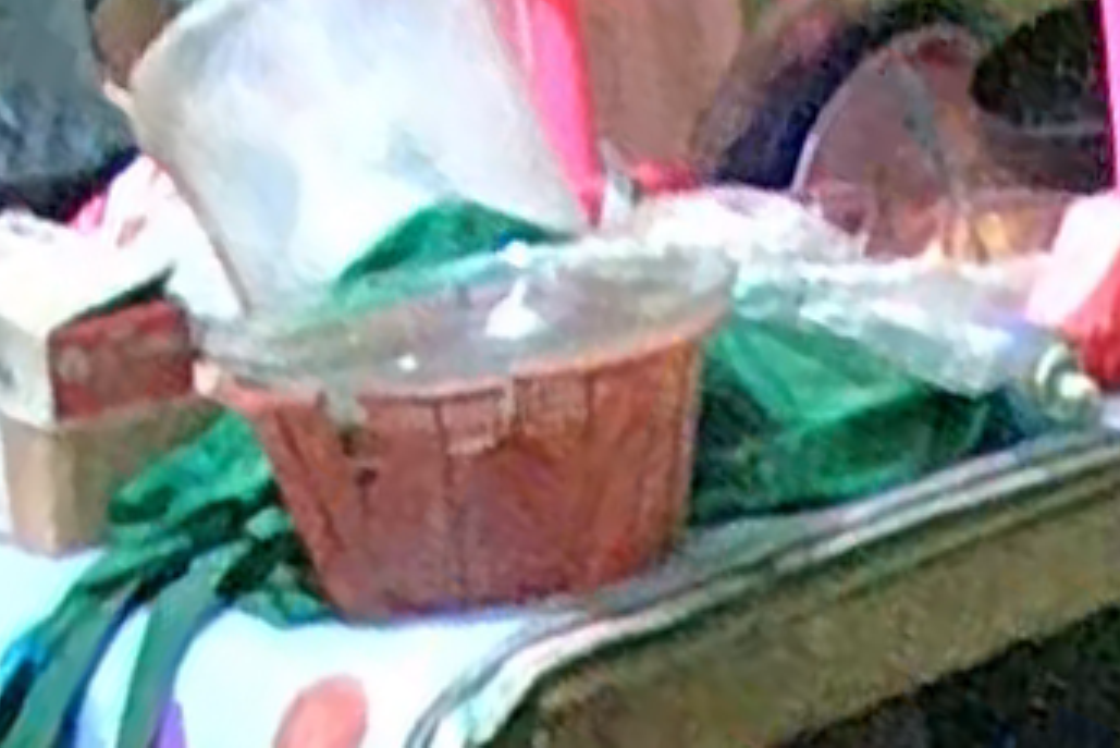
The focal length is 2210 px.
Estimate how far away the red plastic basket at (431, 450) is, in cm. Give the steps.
Endpoints: (195, 380), (734, 279)
Physical span ≈ 21.8 cm
Apparent span = sqrt((734 - 195)^2 + (380 - 279)^2) = 548 px
Distance = focal length * physical span / apparent span = 2210 * 21.8 / 548 = 87.9 cm
